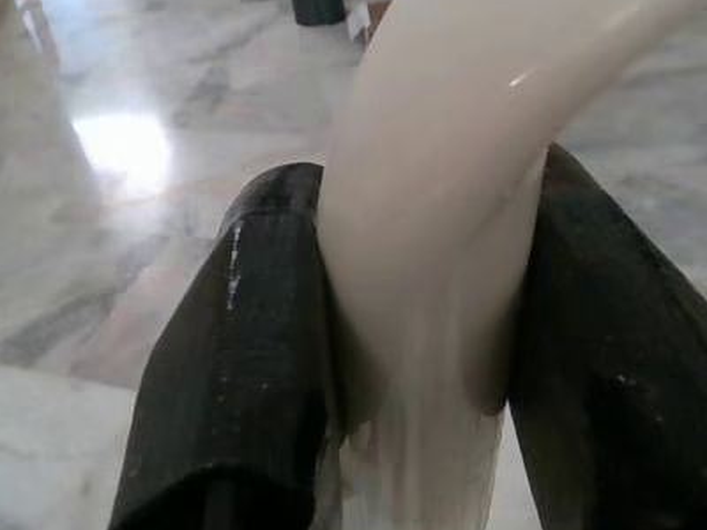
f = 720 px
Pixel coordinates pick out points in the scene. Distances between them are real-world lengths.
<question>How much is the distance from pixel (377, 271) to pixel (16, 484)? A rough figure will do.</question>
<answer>Roughly 958 mm.</answer>
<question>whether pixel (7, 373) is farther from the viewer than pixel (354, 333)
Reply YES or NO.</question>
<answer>YES.</answer>
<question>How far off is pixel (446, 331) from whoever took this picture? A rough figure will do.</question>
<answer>Roughly 68 mm.</answer>
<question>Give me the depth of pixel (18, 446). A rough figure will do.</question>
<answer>Roughly 913 mm.</answer>
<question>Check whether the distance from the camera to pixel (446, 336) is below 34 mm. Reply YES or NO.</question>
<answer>NO.</answer>
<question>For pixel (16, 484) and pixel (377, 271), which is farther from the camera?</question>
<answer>Pixel (16, 484).</answer>
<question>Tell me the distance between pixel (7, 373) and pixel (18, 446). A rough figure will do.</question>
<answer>Roughly 126 mm.</answer>
